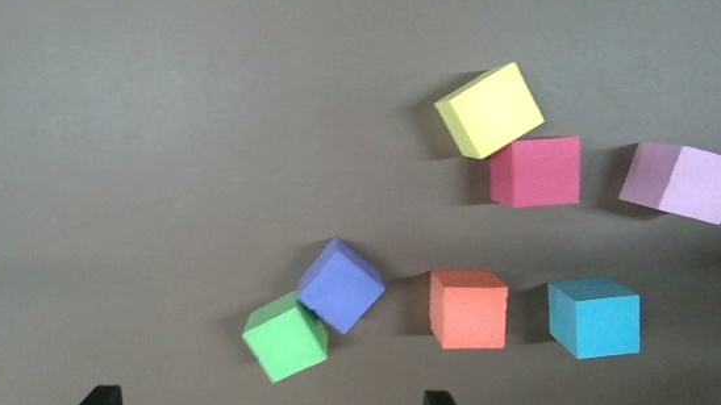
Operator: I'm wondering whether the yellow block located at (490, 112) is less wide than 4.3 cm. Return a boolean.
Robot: False
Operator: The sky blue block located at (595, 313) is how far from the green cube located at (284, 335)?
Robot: Approximately 29.4 cm
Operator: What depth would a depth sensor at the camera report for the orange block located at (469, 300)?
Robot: Approximately 47.9 cm
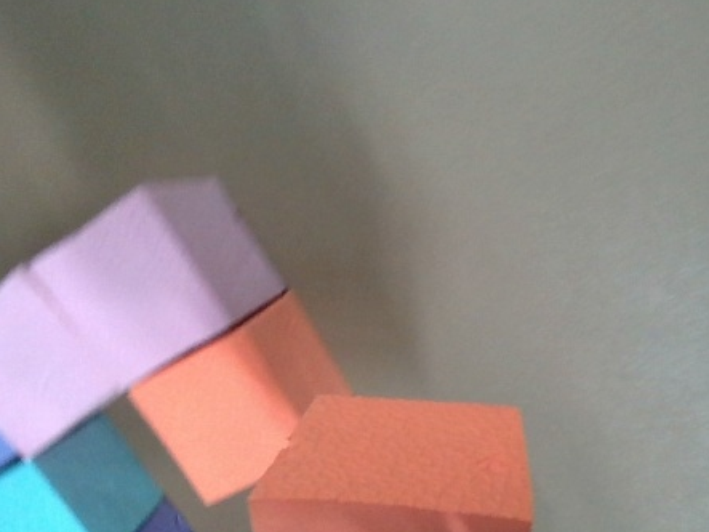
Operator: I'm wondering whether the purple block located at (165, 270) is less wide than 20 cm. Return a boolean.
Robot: True
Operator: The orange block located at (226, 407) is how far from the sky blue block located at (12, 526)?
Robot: Approximately 13.1 cm
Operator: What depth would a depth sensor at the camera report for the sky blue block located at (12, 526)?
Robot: Approximately 28.7 cm
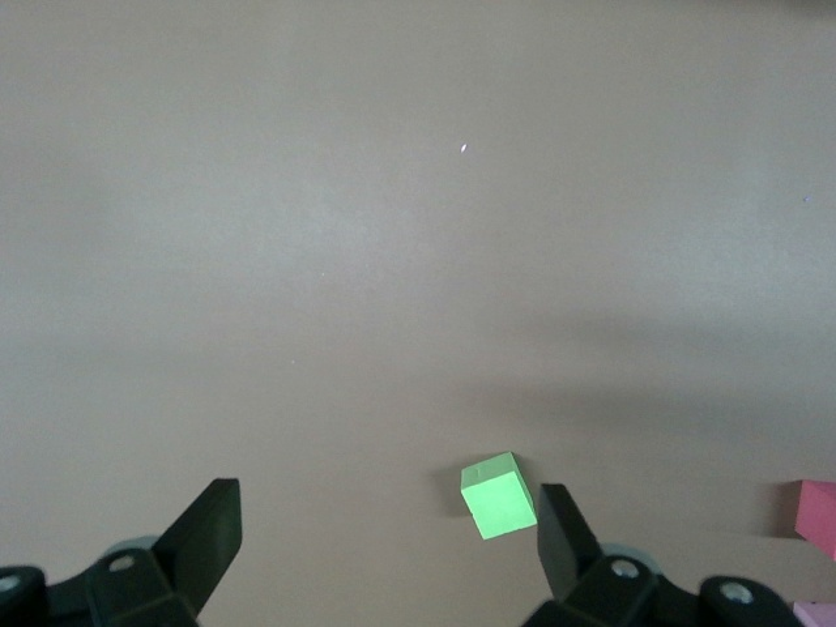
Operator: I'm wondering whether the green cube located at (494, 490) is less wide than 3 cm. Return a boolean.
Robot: False
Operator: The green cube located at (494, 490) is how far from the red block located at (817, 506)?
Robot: Approximately 33.5 cm
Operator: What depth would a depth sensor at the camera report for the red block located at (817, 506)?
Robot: Approximately 52.0 cm
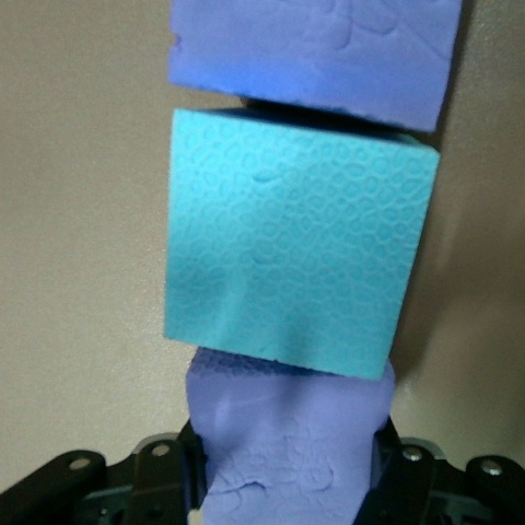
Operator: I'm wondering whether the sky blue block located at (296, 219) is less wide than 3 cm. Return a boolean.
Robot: False
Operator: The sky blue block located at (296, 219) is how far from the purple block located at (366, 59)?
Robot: Approximately 3.8 cm
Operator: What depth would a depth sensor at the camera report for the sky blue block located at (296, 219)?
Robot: Approximately 10.1 cm
